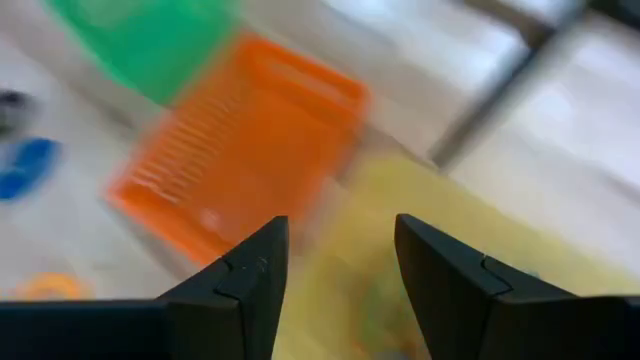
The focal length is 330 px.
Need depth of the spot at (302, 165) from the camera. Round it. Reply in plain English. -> The camera sees the spot at (302, 165) at a depth of 0.26 m.
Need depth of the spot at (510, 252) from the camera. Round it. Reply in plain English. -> The camera sees the spot at (510, 252) at a depth of 0.23 m.
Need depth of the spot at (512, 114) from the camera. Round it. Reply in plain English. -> The camera sees the spot at (512, 114) at a depth of 0.27 m.
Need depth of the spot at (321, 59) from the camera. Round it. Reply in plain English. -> The camera sees the spot at (321, 59) at a depth of 0.30 m.
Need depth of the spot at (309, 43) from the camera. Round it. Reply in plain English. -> The camera sees the spot at (309, 43) at a depth of 0.31 m.
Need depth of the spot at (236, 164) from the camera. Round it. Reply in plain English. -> The camera sees the spot at (236, 164) at a depth of 0.26 m.
